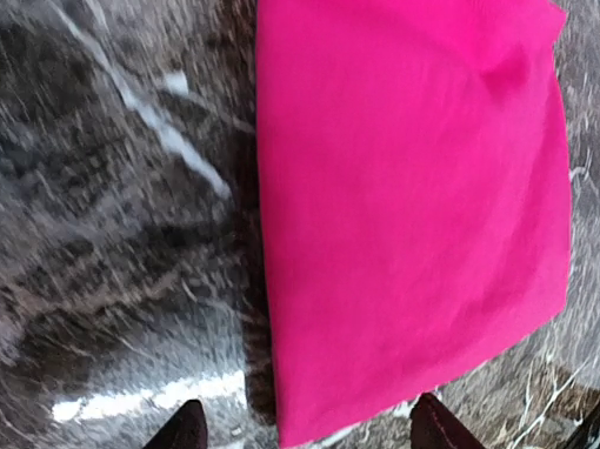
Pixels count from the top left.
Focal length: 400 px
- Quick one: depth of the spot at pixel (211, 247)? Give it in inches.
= 5.3
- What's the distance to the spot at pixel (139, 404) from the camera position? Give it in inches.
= 4.9
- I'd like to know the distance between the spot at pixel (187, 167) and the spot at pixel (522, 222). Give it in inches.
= 6.9
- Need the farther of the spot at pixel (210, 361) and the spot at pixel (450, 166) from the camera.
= spot at pixel (450, 166)
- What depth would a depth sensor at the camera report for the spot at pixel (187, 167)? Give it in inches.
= 5.0
